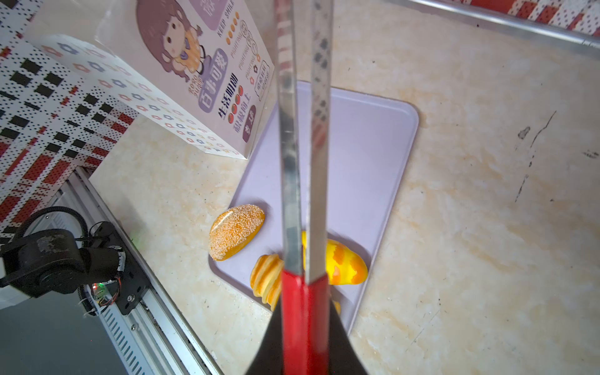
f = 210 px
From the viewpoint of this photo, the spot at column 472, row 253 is 11 in away.
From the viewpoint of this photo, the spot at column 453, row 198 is 12 in away.
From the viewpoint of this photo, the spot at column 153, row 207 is 18 in away.
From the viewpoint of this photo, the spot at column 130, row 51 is 8 in away.
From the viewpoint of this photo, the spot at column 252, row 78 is 15 in away.
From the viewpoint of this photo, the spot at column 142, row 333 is 15 in away.
